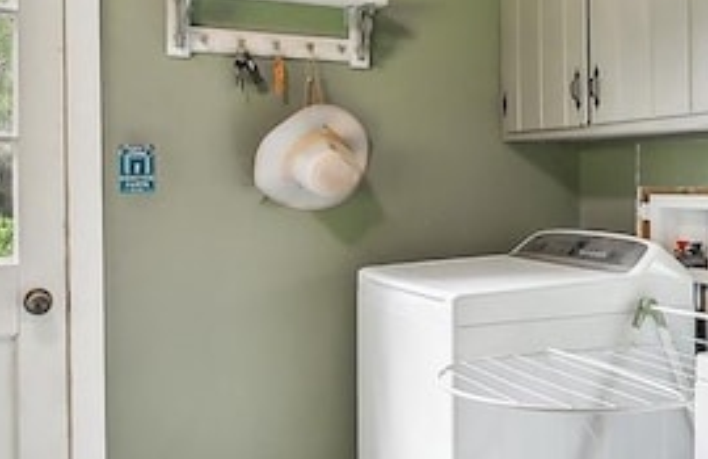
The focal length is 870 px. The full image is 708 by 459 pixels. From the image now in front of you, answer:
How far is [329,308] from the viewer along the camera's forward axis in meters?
2.62

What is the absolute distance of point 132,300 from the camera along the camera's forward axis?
2.40 meters

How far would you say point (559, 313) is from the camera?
2.03 meters

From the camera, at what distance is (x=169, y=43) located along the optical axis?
2364mm

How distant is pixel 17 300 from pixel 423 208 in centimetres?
114

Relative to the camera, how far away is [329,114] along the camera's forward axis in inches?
95.8

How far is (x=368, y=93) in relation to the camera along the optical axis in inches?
102

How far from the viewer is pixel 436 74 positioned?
106 inches

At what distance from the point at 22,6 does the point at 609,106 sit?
154 centimetres

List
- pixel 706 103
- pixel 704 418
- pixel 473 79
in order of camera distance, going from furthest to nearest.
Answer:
pixel 473 79 > pixel 706 103 > pixel 704 418

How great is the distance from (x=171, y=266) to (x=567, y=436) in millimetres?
1124

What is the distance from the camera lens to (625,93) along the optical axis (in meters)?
2.22

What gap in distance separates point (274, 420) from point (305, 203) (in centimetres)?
62

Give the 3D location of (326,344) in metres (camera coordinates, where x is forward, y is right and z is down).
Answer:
(2.62, -0.07, 0.33)

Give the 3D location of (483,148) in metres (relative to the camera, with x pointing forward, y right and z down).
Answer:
(2.79, 0.43, -0.27)

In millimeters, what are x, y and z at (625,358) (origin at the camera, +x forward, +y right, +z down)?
(2083, 659, 308)

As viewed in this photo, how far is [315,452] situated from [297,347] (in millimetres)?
310

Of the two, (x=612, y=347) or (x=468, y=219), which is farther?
(x=468, y=219)

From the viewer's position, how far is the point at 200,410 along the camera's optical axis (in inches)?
98.2

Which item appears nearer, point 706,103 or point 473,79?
point 706,103

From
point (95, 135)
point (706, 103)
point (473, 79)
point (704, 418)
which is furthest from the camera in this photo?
point (473, 79)

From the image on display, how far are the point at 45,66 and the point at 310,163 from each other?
2.31 ft
